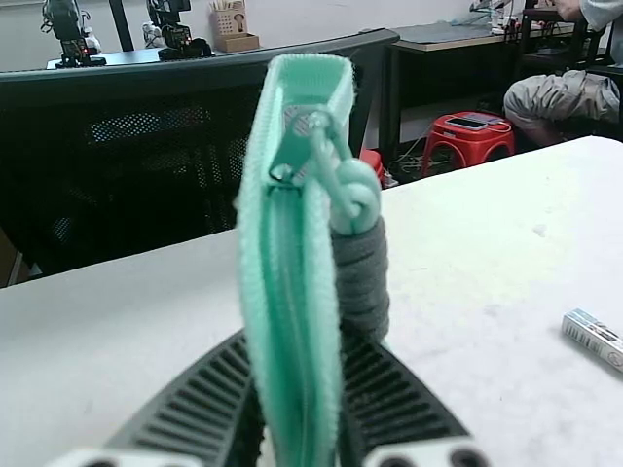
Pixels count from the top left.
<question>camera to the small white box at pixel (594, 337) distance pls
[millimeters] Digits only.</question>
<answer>331</answer>
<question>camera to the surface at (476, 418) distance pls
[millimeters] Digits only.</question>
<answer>294</answer>
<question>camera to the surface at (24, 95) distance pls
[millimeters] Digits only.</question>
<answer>385</answer>
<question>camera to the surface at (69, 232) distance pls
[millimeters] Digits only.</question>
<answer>552</answer>
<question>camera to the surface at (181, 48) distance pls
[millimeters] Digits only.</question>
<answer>1406</answer>
